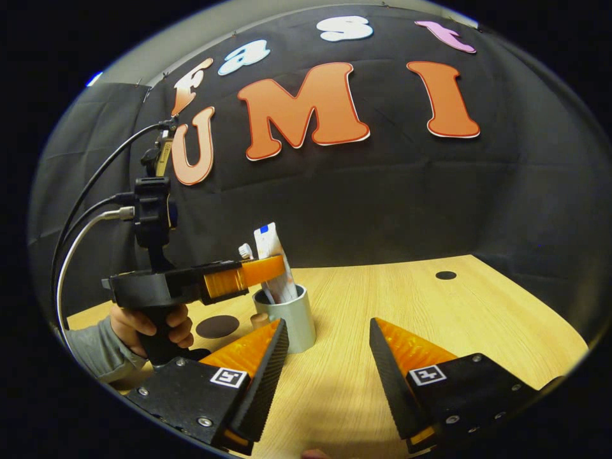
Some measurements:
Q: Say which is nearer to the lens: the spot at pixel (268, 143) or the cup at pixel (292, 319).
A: The cup at pixel (292, 319)
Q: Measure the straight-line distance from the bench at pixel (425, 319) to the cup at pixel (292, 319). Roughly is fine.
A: 20 cm
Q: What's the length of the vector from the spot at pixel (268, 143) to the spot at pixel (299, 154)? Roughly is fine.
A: 11 cm
